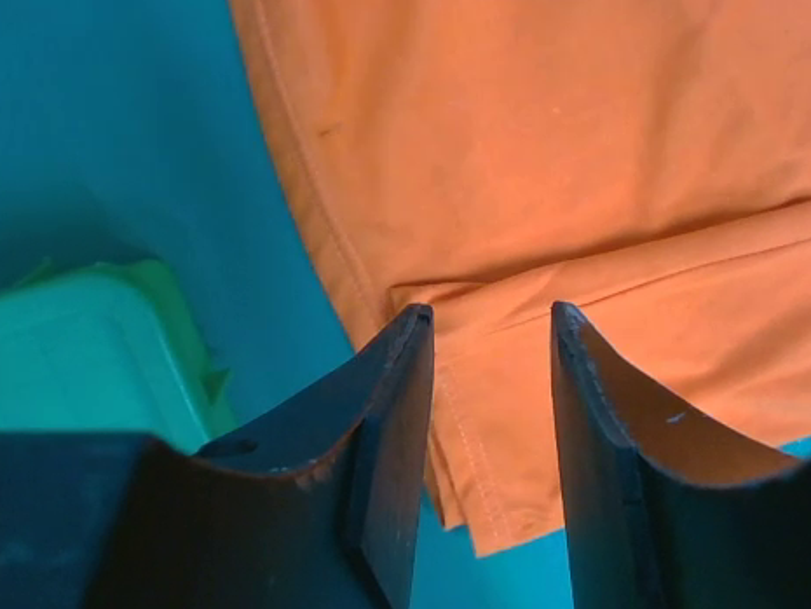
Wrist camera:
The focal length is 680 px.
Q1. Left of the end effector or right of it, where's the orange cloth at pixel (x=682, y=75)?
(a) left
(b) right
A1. (b)

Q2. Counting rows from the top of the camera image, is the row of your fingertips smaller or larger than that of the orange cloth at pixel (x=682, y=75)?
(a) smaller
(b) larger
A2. (b)

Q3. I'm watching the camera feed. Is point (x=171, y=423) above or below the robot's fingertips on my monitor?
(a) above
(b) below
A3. (b)

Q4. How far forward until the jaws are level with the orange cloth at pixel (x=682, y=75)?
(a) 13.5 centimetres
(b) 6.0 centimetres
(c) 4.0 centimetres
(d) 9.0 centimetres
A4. (a)

